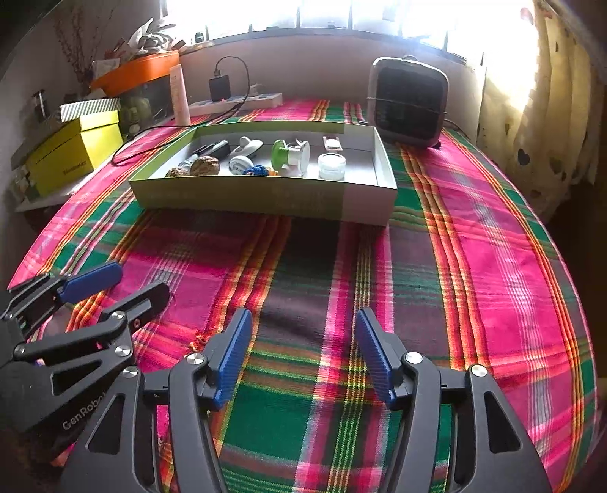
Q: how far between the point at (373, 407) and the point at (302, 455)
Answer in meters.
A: 0.041
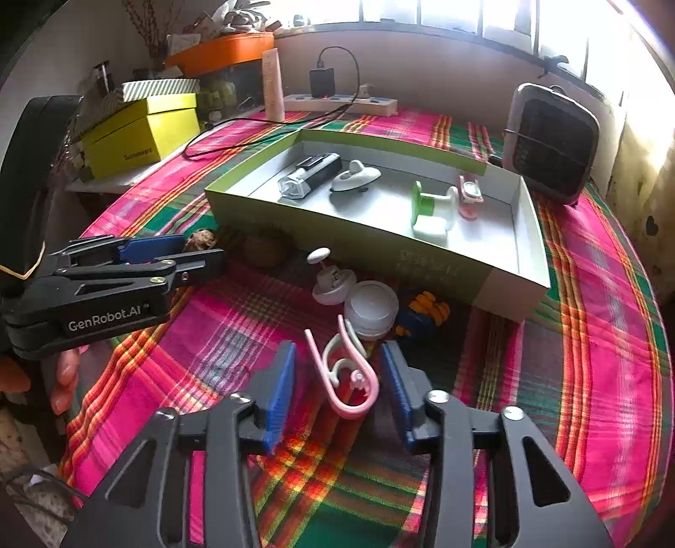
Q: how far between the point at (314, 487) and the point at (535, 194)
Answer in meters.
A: 0.343
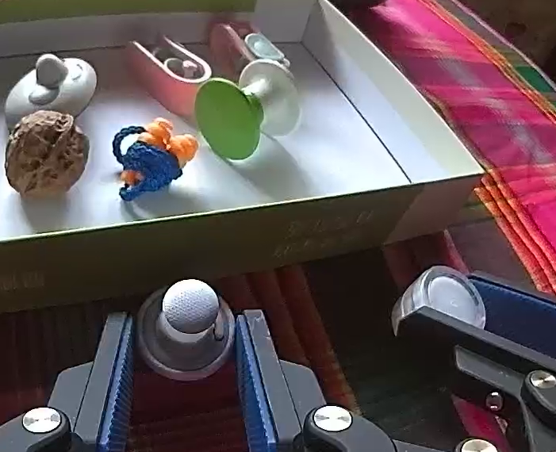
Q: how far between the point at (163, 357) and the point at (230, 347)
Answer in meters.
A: 0.016
